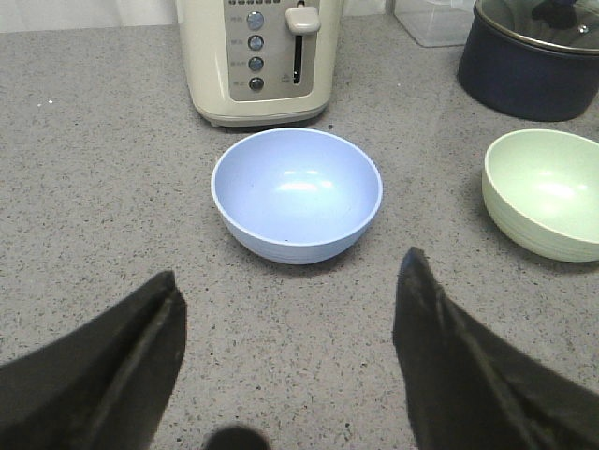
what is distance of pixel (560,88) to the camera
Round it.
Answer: Pixel (560,88) sits about 50 cm away.
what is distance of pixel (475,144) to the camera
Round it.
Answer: Pixel (475,144) sits about 49 cm away.
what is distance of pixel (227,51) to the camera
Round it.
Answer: Pixel (227,51) sits about 41 cm away.
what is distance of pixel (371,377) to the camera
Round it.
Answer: Pixel (371,377) sits about 31 cm away.
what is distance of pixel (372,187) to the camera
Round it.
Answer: Pixel (372,187) sits about 37 cm away.
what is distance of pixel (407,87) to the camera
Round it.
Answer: Pixel (407,87) sits about 57 cm away.
